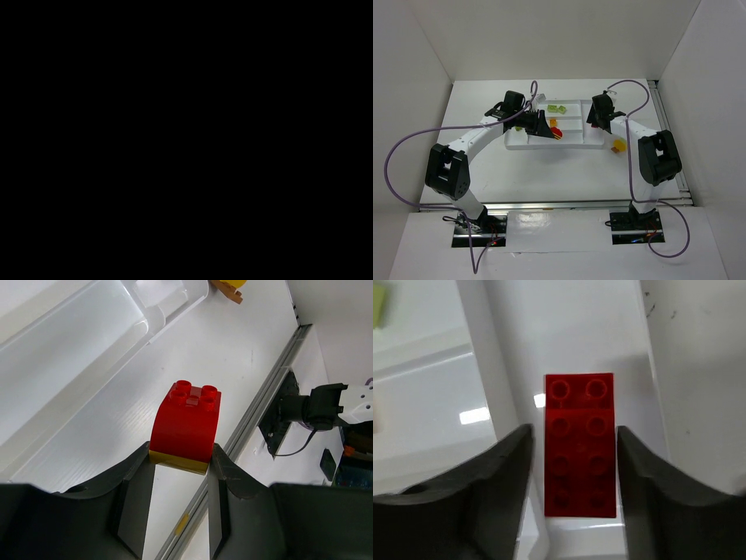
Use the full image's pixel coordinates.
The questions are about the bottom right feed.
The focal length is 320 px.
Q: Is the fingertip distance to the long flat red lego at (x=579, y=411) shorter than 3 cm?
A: Yep
